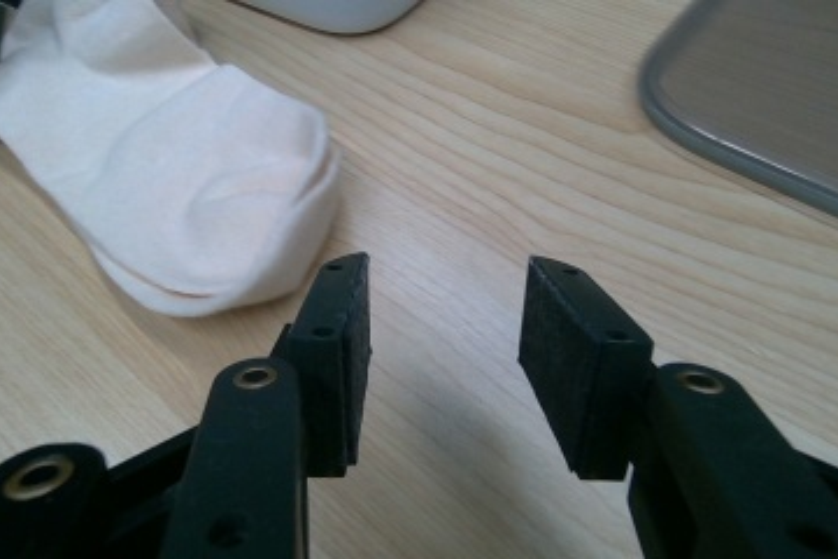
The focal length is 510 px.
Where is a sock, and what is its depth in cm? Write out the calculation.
Location: (164, 145)
Edge pixels: (79, 231), (234, 66)
Span in pixels = √((234 − 79)² + (231 − 66)²) = 226 px
True span ≈ 7.7 cm
Distance = focal length × true span ÷ span in pixels = 510 × 7.7 ÷ 226 = 17.4 cm
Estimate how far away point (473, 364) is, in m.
0.136
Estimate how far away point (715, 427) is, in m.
0.061
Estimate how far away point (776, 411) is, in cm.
12.6
